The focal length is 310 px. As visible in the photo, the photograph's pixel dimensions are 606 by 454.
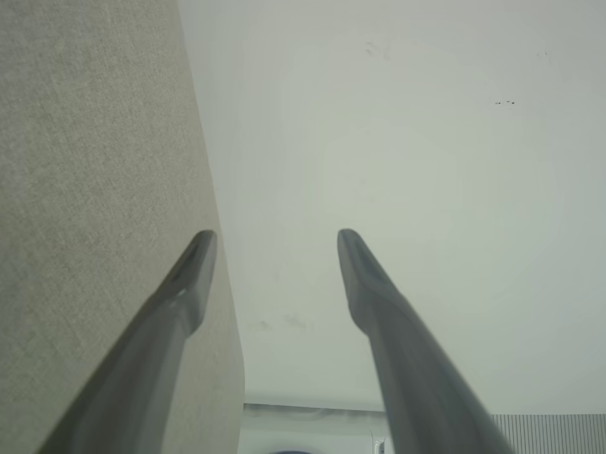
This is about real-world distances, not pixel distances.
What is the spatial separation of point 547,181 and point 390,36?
0.479 metres

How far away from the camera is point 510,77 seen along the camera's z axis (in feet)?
1.832

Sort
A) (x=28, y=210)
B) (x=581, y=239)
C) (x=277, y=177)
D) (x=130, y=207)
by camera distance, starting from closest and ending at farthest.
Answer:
(x=28, y=210) < (x=130, y=207) < (x=277, y=177) < (x=581, y=239)

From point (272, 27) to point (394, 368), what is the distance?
0.574m

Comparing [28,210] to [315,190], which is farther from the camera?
[315,190]

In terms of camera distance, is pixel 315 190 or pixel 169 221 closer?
pixel 169 221

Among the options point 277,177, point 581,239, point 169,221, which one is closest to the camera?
point 169,221

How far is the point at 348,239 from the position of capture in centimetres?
10.1

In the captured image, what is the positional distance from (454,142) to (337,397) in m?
1.012

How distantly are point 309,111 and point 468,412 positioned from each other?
1.929 feet

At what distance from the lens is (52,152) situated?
145 mm

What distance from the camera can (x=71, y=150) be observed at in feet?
0.515

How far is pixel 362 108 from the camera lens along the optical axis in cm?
58.5

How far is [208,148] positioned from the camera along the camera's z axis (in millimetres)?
625

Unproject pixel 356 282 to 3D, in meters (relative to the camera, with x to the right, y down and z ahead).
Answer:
(0.015, 0.015, 0.088)

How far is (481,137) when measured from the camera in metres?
0.624

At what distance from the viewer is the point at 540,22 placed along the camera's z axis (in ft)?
1.658

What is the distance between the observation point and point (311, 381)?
114.6 cm

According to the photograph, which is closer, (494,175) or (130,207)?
(130,207)

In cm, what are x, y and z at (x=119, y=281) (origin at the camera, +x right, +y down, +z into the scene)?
(-12.4, 3.7, 20.2)

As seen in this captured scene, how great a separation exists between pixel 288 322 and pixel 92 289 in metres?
0.818

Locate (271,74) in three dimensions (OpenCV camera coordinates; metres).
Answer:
(-0.057, -0.276, 0.545)

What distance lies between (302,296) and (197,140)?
62.1 cm
